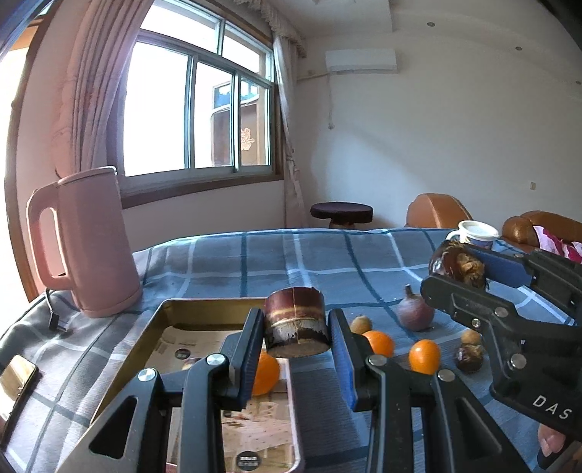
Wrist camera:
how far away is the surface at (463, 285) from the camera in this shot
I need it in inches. It's about 3.5 in away.
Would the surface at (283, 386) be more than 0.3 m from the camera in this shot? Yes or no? no
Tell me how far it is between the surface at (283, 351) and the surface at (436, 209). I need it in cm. 147.0 cm
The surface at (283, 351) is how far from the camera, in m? The camera is 0.104 m from the surface at (283, 351).
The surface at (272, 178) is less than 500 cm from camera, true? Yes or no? yes
